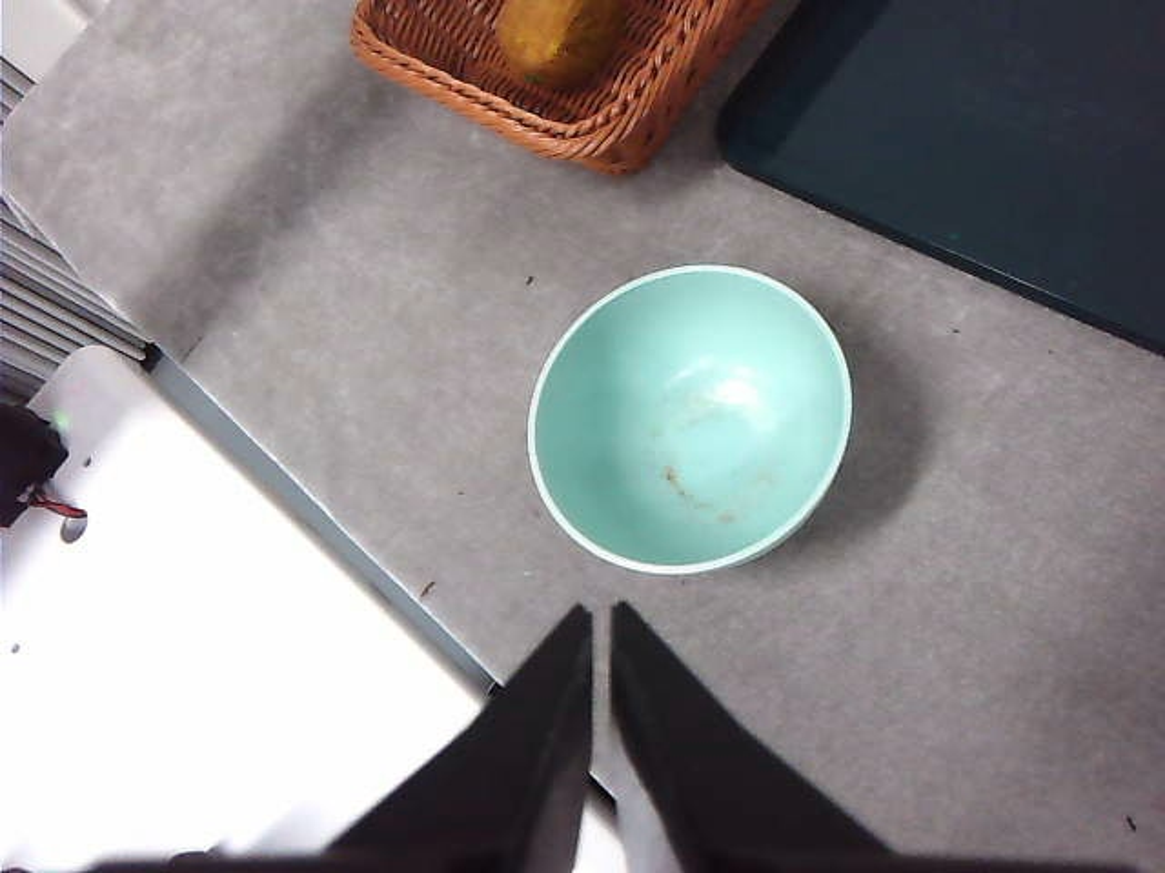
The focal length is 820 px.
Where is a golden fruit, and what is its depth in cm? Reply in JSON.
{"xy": [563, 31], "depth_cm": 39.9}
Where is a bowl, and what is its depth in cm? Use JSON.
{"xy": [690, 417], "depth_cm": 35.3}
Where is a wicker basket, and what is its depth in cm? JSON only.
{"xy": [545, 97], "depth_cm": 43.9}
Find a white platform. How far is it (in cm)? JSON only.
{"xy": [181, 639], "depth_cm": 40.5}
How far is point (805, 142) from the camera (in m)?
0.38
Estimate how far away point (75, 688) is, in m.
0.42
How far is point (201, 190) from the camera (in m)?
0.53
